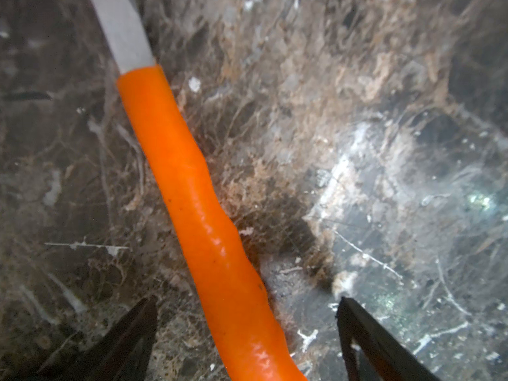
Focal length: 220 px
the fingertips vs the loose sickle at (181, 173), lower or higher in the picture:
lower
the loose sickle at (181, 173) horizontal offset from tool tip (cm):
left 2
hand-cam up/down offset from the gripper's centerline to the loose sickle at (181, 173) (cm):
up 6
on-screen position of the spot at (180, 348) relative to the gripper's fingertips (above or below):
below
